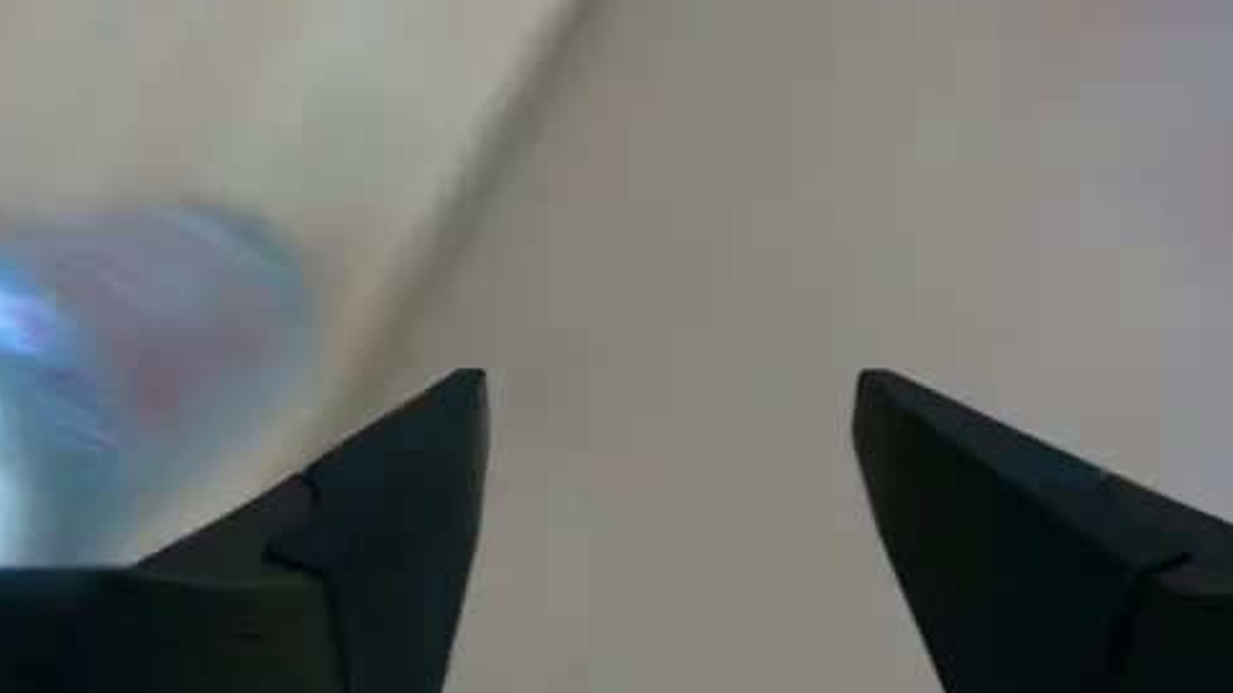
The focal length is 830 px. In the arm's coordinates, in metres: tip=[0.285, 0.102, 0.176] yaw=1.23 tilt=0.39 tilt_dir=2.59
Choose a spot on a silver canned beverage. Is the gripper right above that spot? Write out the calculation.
Silver canned beverage: at (21, 369)
Going straight down, the gripper lands at: (588, 341)
Error right in the picture: about -0.147 m
Error up in the picture: about -0.002 m
Picture right, in the arm's axes = (cos(yaw), sin(yaw)) = (cos(1.23), sin(1.23)) = (0.334, 0.942)
Picture up, in the arm's axes = (-sin(yaw), cos(yaw)) = (-0.942, 0.334)
Move = error right * picture right + error up * picture up = -0.147 * (0.334, 0.942) + (-0.002) * (-0.942, 0.334) = (-0.047, -0.139) m
Goal = tip + move = (0.285, 0.102) + (-0.047, -0.139) = (0.238, -0.037) m
Distance to move = sqrt((-0.047)^2 + (-0.139)^2) = 0.147 m
Lined up (within 0.02 m)? 0.147 >= 0.02, so no
